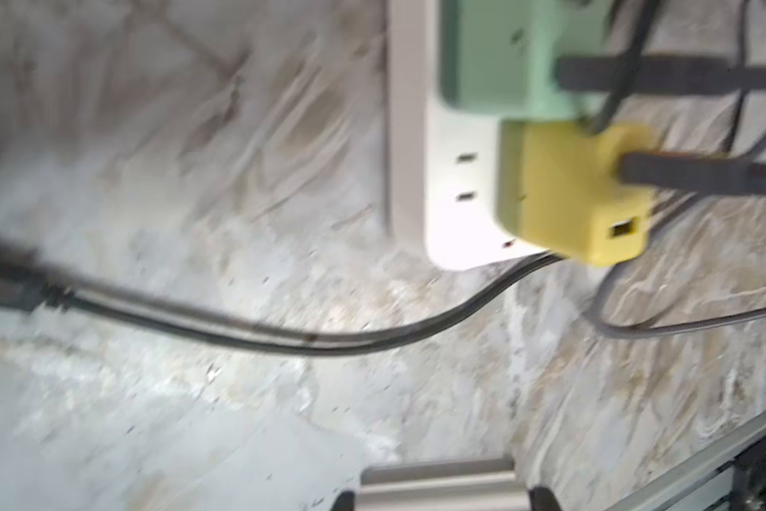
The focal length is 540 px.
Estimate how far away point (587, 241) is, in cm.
16.1
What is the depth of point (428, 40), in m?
0.169
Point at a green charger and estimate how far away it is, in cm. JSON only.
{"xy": [522, 1], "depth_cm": 13.6}
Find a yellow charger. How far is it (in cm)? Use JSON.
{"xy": [569, 207], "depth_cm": 16.4}
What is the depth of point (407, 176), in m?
0.189
